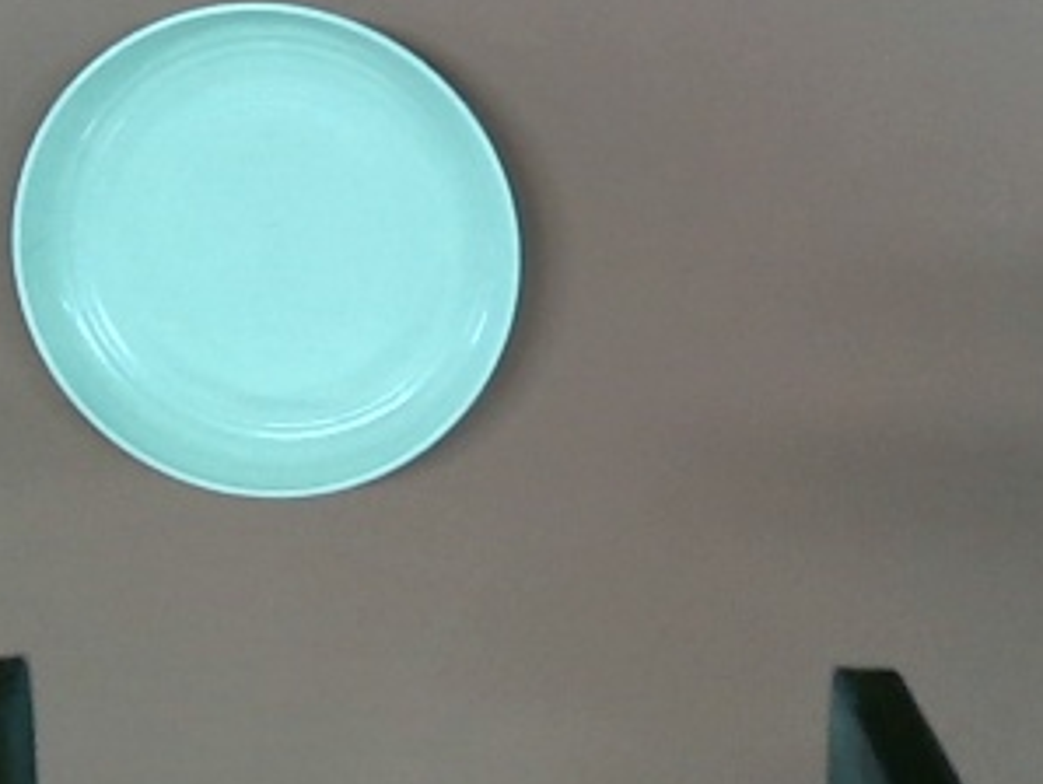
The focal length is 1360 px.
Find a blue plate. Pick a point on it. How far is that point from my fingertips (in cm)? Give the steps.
Where the fingertips would meet: at (444, 698), depth ≈ 16.4 cm
Blue plate: at (264, 218), depth ≈ 54.3 cm
Forward = object depth - fingertip depth = 54.3 - 16.4 = 37.9 cm
Right of the fingertips ≈ -9.7 cm
Down from the fingertips ≈ -5.4 cm
Straight-line distance = √(forward² + right² + down²) = √(37.9² + (-9.7)² + (-5.4)²) = 39.5 cm
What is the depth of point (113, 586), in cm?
58.3
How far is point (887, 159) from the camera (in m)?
0.54
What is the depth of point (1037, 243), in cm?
54.0
